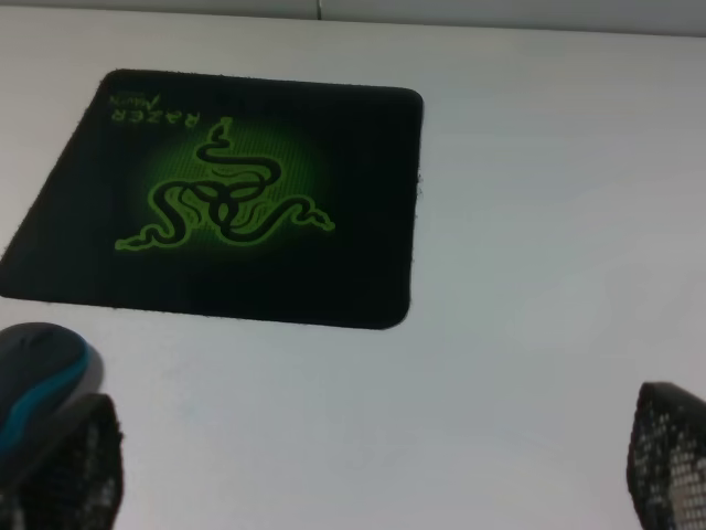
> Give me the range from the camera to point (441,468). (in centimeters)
37.2 cm
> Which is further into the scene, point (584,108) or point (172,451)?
Point (584,108)
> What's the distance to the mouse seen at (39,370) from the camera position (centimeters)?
37.5 cm
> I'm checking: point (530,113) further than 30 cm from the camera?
Yep
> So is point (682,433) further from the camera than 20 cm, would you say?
Nope
